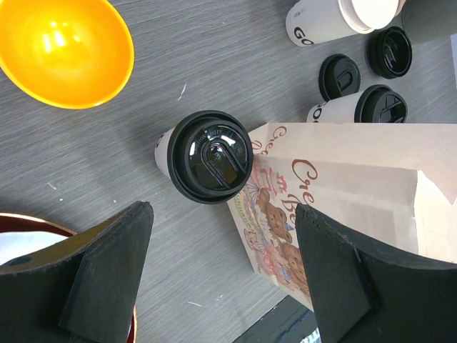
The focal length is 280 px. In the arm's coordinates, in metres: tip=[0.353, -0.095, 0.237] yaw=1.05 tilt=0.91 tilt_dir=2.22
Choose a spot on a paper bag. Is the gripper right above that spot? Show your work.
Paper bag: pixel (383, 179)
Where the gripper would land: (142, 176)
Gap right in the image ≈ 0.099 m
Gap up in the image ≈ 0.013 m
Image right, in the arm's axes = (cos(yaw), sin(yaw)) = (cos(1.05), sin(1.05)) = (0.498, 0.867)
Image up, in the arm's axes = (-sin(yaw), cos(yaw)) = (-0.867, 0.498)
Move = gap right × image right + gap up × image up = 0.099 × (0.498, 0.867) + 0.013 × (-0.867, 0.498) = (0.038, 0.092) m
Goal = tip + move = (0.353, -0.095) + (0.038, 0.092) = (0.391, -0.003) m
Length of the move = √(0.038² + 0.092²) = 0.100 m
Lined up (within 0.02 m)? 0.100 ≥ 0.02, so no
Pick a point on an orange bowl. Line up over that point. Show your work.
Orange bowl: pixel (67, 53)
Where the gripper would land: (142, 176)
Gap right in the image ≈ -0.077 m
Gap up in the image ≈ 0.128 m
Image right, in the arm's axes = (cos(yaw), sin(yaw)) = (cos(1.05), sin(1.05)) = (0.498, 0.867)
Image up, in the arm's axes = (-sin(yaw), cos(yaw)) = (-0.867, 0.498)
Move = gap right × image right + gap up × image up = -0.077 × (0.498, 0.867) + 0.128 × (-0.867, 0.498) = (-0.149, -0.003) m
Goal = tip + move = (0.353, -0.095) + (-0.149, -0.003) = (0.204, -0.098) m
Length of the move = √((-0.149)² + (-0.003)²) = 0.149 m
Lined up already (within 0.02 m)? 0.149 ≥ 0.02, so no
